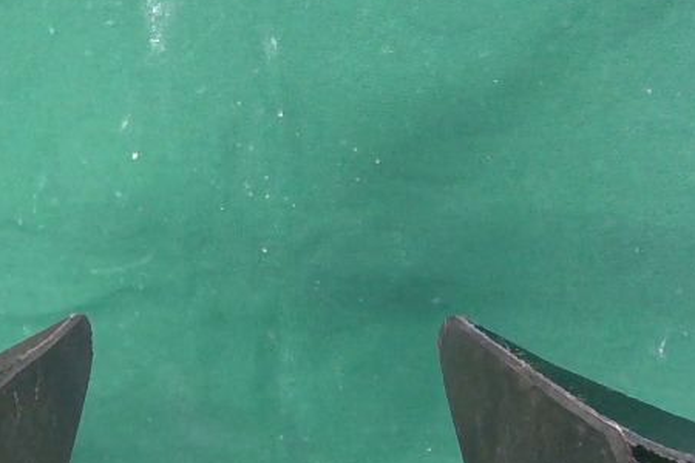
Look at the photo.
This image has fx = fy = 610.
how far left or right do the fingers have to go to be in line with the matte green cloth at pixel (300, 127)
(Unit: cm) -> 1.2 cm to the right or so.
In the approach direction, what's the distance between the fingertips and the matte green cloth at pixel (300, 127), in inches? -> Estimated 3.4 in.
